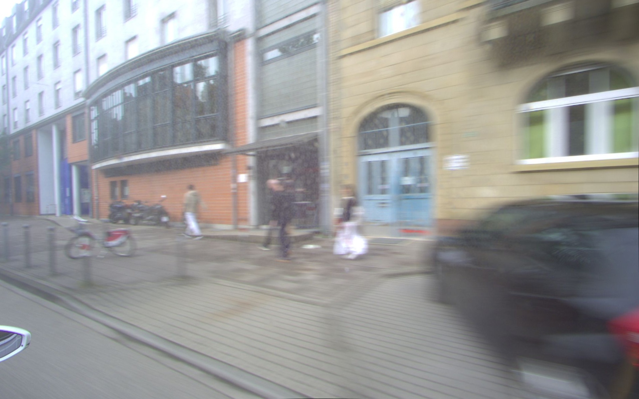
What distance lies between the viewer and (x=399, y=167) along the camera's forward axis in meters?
9.31

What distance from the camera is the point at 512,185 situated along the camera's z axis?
7109 mm

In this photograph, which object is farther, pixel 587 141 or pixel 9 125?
pixel 9 125

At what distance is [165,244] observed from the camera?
975 cm

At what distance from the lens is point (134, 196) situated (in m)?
17.8

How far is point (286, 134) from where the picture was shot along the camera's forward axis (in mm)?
11848

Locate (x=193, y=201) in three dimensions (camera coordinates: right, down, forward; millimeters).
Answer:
(-4097, -136, 10628)

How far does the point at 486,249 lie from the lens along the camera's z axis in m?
2.95

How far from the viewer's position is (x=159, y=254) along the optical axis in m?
8.33

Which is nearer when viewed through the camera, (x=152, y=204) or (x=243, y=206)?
(x=243, y=206)

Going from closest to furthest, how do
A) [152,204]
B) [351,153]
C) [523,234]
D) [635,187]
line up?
1. [523,234]
2. [635,187]
3. [351,153]
4. [152,204]

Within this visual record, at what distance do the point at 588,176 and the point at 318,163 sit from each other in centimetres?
859

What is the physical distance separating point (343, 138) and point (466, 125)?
3591mm

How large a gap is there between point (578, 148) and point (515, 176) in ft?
4.08

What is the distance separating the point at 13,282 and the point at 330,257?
6.39 m

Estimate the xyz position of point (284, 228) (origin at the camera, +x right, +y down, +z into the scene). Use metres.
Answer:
(-0.75, 0.47, 6.86)

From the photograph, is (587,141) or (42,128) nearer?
(587,141)

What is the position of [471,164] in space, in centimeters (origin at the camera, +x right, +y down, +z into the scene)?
(352, -92, 760)

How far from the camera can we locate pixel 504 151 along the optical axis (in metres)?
7.19

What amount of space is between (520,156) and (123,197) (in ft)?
63.8

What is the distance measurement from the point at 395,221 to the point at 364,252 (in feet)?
10.2

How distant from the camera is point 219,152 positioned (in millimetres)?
13570

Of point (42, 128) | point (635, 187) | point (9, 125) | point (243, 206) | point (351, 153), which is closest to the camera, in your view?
point (635, 187)
